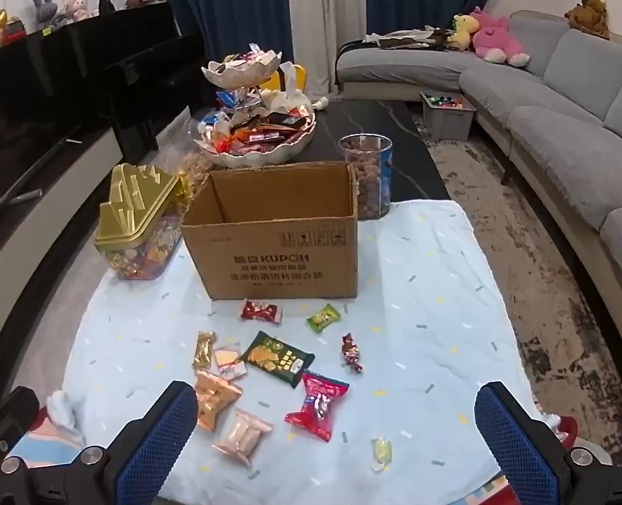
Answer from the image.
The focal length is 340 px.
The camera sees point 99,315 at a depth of 53.1 cm.
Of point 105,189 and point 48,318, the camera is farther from point 105,189.
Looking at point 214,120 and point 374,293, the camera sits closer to point 374,293.
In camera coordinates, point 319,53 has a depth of 237.8 cm.
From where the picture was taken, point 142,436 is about 7.3 cm away.
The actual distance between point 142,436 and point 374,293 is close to 45.0 cm.
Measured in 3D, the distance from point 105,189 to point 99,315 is 141.6 cm.
